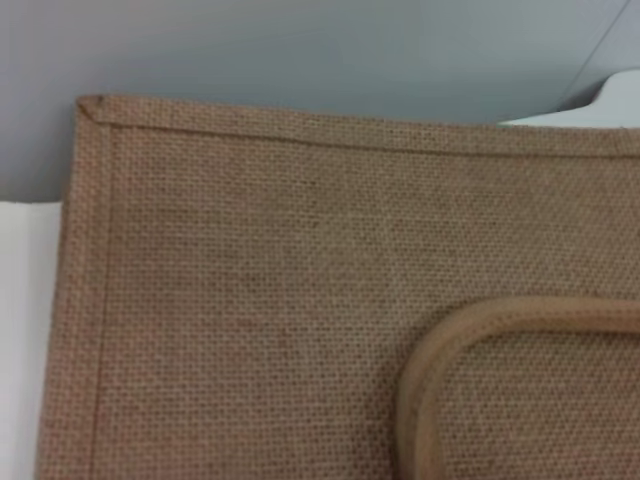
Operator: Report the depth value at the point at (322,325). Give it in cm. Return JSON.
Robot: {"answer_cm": 20.6}
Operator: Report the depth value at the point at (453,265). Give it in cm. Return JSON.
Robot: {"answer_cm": 22.6}
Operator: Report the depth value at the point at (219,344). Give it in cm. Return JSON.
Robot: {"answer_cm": 19.7}
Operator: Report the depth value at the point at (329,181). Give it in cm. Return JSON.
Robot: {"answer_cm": 22.9}
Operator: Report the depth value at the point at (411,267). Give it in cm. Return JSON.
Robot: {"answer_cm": 22.2}
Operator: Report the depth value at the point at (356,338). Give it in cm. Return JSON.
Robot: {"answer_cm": 20.7}
